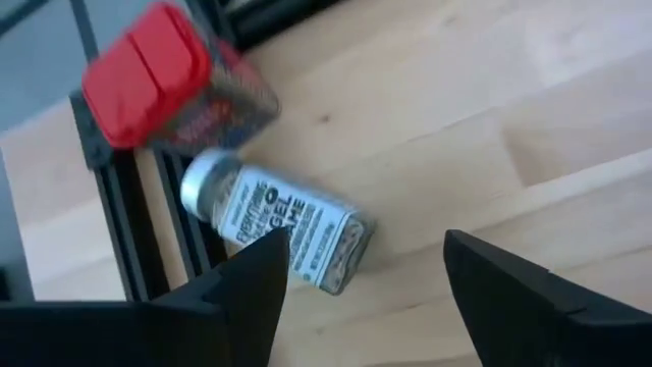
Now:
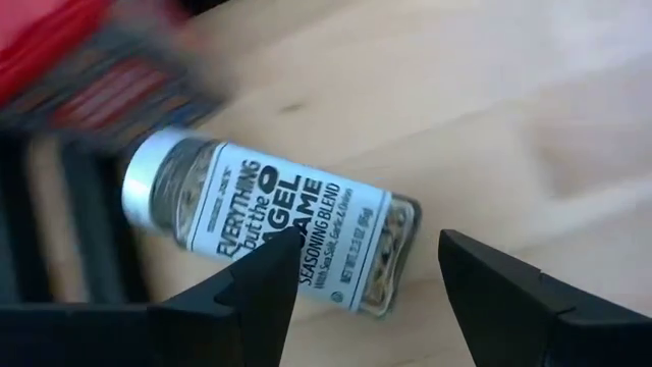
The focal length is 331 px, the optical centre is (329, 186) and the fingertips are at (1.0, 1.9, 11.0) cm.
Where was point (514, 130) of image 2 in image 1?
[497, 134]
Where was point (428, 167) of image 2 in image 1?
[423, 165]
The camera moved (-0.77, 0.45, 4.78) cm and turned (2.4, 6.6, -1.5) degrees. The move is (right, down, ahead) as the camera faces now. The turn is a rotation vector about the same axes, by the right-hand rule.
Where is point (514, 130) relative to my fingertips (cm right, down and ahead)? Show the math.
Match in image 1: (497, 134)
Lens distortion: small
Without the rotation = (497, 134) rotated by (-2.4, -6.6, 1.5) degrees = (452, 154)
Disparity in x = 452 - 514 = -62 px
Pixels from centre = 452 - 329 = 123 px
Depth = (focal length * move right - pixels from centre * move ahead) / disparity = (331 * (-0.77) - 123 * 4.78) / (-62) = (-254.87 - 587.94) / (-62) = -842.81 / (-62) = 13.6 cm
Right of the camera = (x - centre x) * depth / focal length = (514 - 329) * 13.6 / 331 = 7.6 cm
Down from the camera = (y - centre y) * depth / focal length = (130 - 186) * 13.6 / 331 = -2.3 cm
From the fingertips = (right, down, depth) - fingertips = (7.6, -2.3, 13.6) - (1.0, 1.9, 11.0) = (6.6, -4.2, 2.6) cm
Would closing now pinch that exact spot? no
